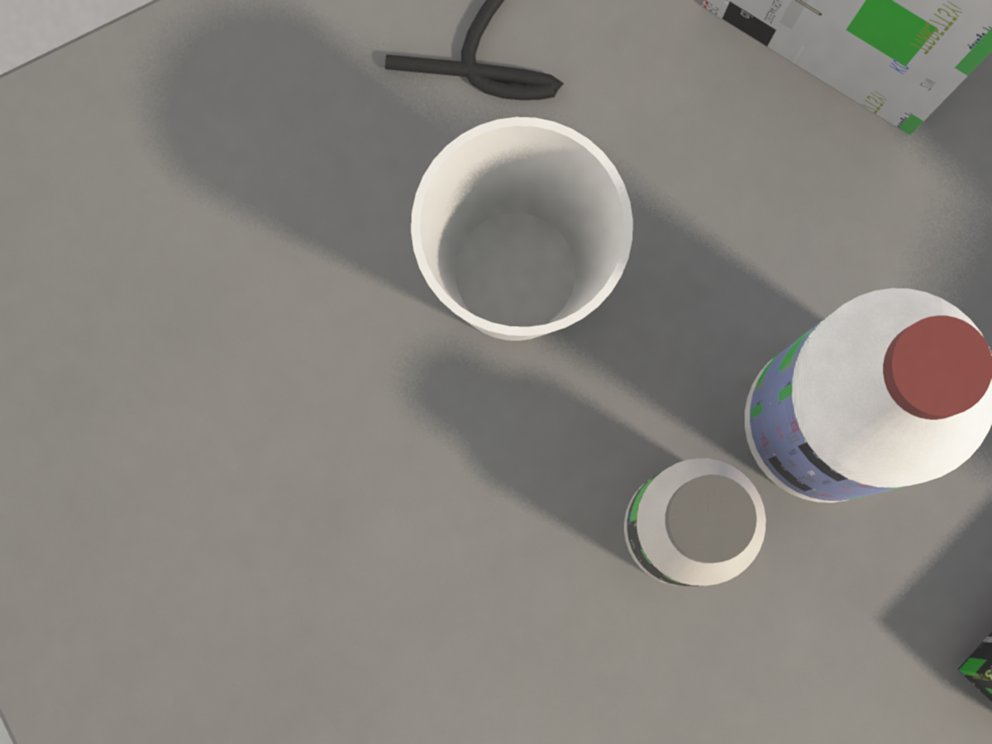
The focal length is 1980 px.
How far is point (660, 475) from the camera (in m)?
0.702
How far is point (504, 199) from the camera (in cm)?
75.8
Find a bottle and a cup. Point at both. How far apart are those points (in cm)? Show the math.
Bottle: at (872, 398), depth ≈ 61.0 cm
Cup: at (522, 227), depth ≈ 77.6 cm
Gap across the image ≈ 12.4 cm
Depth gap = 77.6 − 61.0 = 16.6 cm
Total distance = √(gap across the image² + depth gap²) = √(12.4² + 16.6²) = 20.7 cm
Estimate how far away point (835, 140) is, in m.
0.786
